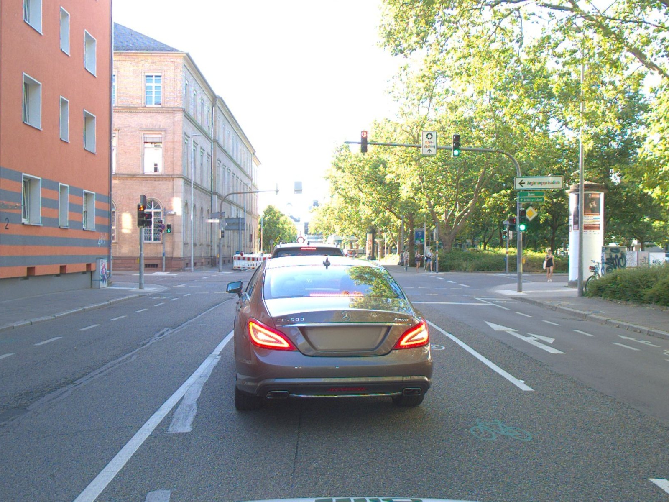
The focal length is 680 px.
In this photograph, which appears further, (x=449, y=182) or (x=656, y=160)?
(x=449, y=182)

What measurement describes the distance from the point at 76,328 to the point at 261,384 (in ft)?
29.8

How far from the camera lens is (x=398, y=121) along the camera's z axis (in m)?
56.1

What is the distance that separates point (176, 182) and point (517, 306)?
96.2 feet

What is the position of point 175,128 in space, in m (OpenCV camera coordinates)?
(-10.37, -7.60, 44.03)

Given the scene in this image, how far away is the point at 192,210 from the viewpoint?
4442cm

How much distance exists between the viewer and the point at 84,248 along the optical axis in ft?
79.3

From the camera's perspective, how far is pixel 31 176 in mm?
19701

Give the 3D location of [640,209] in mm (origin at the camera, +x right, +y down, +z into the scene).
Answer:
(22146, -2850, 48953)

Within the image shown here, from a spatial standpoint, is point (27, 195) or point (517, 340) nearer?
point (517, 340)

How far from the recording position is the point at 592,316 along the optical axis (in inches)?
675

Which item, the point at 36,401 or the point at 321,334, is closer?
the point at 321,334

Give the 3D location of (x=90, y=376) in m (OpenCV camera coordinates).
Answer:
(-3.08, 1.52, 8.55)

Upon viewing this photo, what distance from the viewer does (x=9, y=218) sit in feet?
59.6

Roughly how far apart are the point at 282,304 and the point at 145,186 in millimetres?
40501

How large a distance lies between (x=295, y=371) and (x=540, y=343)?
7290 mm

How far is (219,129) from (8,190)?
4182 centimetres

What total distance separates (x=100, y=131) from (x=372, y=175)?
41.9 m

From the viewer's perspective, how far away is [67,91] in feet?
73.5

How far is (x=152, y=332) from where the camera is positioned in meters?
12.9

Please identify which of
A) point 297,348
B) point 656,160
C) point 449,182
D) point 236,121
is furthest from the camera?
point 236,121

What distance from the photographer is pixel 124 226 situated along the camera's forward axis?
44.0 metres

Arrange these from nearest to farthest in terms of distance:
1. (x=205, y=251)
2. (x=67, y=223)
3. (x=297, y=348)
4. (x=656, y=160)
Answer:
(x=297, y=348), (x=656, y=160), (x=67, y=223), (x=205, y=251)
